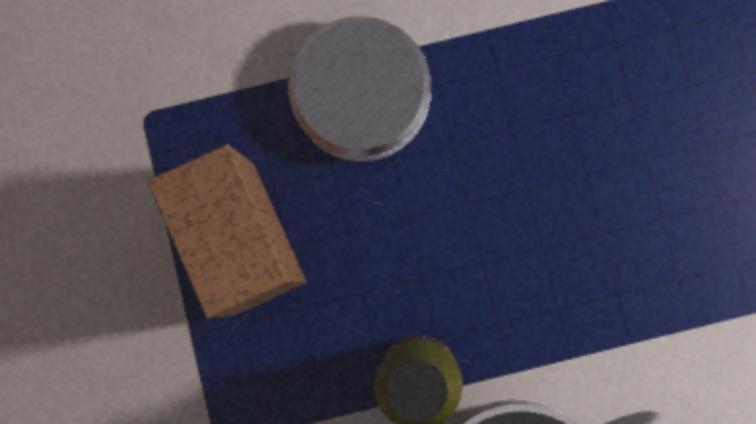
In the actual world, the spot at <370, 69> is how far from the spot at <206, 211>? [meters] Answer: 0.142
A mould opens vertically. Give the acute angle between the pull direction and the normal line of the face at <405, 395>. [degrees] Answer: 0
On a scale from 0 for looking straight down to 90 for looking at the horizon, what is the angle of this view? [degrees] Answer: 4
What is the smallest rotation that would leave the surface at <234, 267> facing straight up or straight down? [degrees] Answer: 0
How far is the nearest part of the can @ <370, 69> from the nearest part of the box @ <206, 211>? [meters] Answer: 0.037
